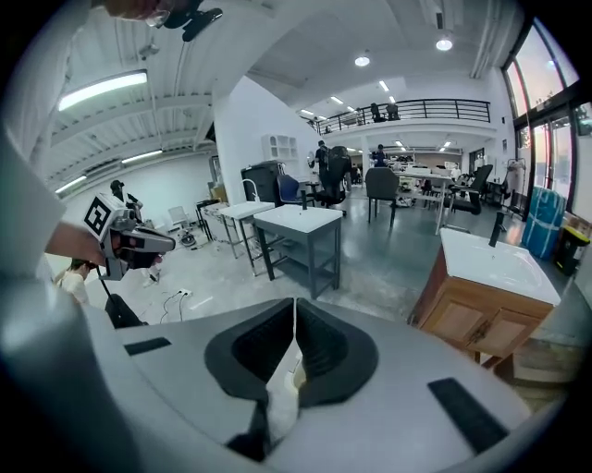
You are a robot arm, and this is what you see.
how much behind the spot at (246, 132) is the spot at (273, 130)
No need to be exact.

0.4 meters

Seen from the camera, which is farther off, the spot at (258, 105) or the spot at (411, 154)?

The spot at (411, 154)

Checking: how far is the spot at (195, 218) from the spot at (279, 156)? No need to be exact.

3.8 meters

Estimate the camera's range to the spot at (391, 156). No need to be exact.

4.3 meters

